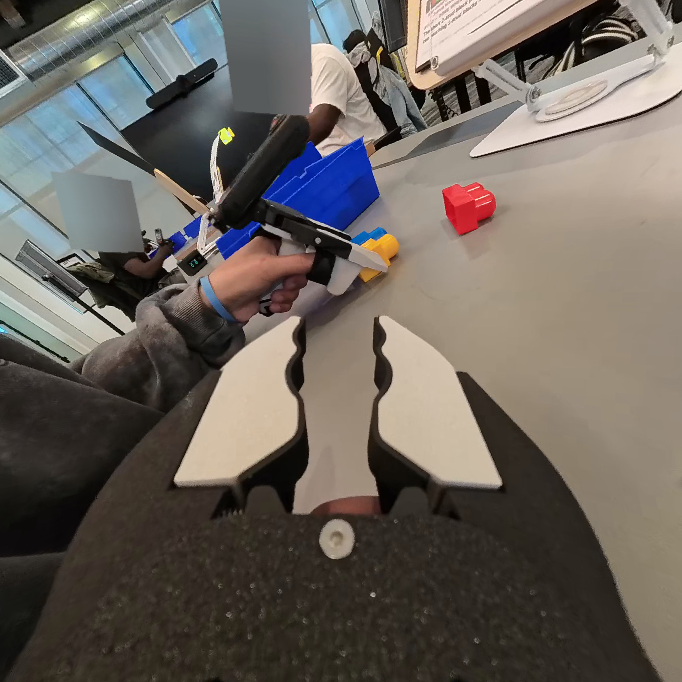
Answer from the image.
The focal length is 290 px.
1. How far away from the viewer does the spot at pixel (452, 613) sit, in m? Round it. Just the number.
0.04
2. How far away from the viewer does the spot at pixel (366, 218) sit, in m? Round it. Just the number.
0.51
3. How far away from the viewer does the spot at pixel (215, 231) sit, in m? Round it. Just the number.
1.50
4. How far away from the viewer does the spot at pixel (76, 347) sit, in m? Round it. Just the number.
4.06
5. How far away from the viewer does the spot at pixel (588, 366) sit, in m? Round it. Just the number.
0.15
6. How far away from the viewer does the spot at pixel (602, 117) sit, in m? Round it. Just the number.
0.31
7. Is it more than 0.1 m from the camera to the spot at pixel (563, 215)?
Yes.
